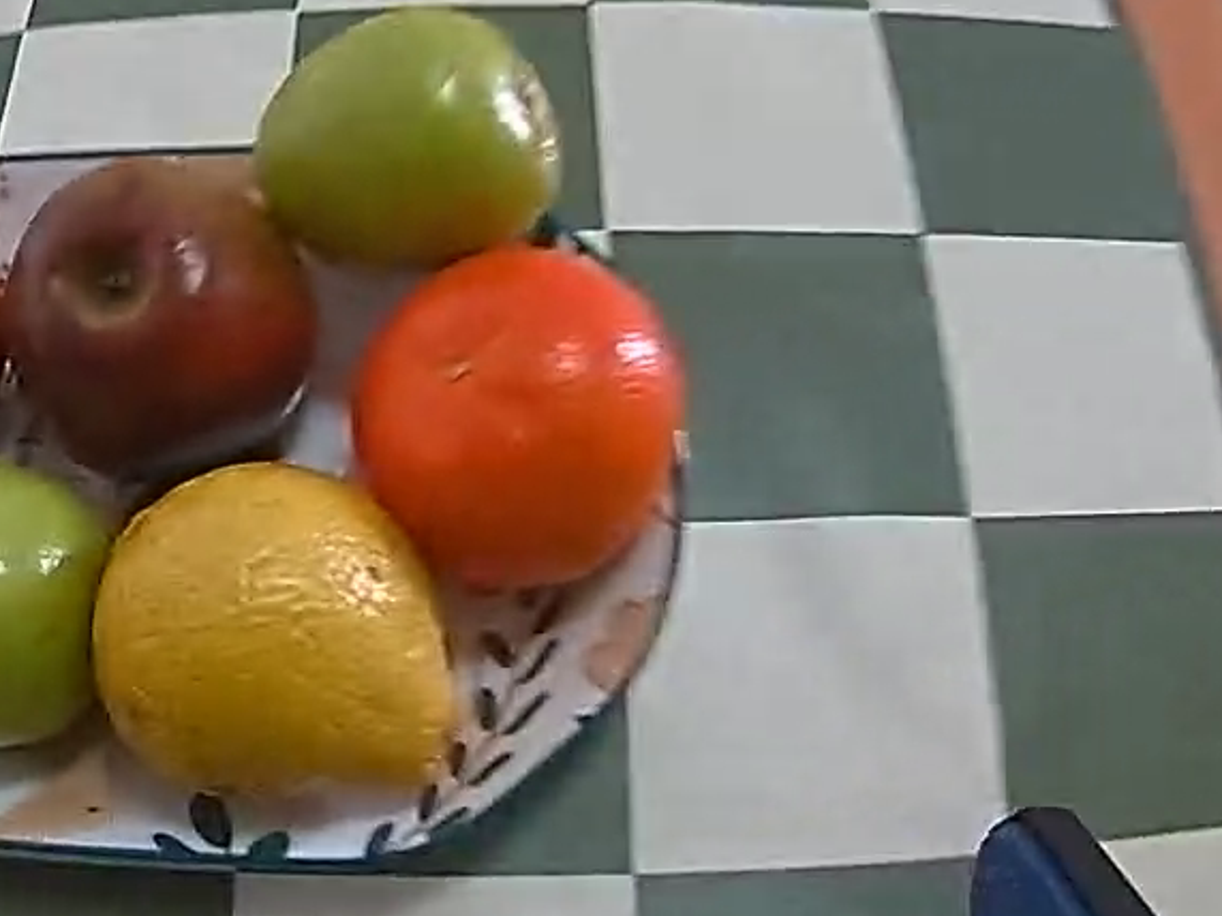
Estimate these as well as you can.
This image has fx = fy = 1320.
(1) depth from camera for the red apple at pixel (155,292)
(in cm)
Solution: 23.9 cm
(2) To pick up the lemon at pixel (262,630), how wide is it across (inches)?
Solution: 2.3 in
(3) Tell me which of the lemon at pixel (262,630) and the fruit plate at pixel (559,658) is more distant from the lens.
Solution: The fruit plate
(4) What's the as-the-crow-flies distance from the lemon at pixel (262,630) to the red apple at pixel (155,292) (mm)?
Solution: 68 mm
